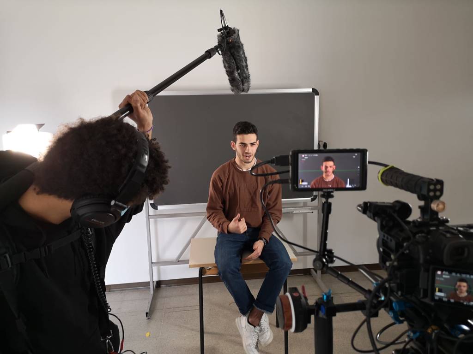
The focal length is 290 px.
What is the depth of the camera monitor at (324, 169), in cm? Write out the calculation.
Endpoints: (289, 169), (367, 169)
True size ≈ 19.1 cm
Size in the image = 367 - 289 = 78 px
Distance = focal length · true size / size in the image = 290 · 19.1 / 78 = 71.0 cm
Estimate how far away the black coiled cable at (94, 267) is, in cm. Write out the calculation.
Endpoints: (86, 227), (106, 312)
True size ≈ 29.7 cm
Size in the image = √((106 - 86)² + (312 - 227)²) = 87 px
Distance = focal length · true size / size in the image = 290 · 29.7 / 87 = 99.0 cm
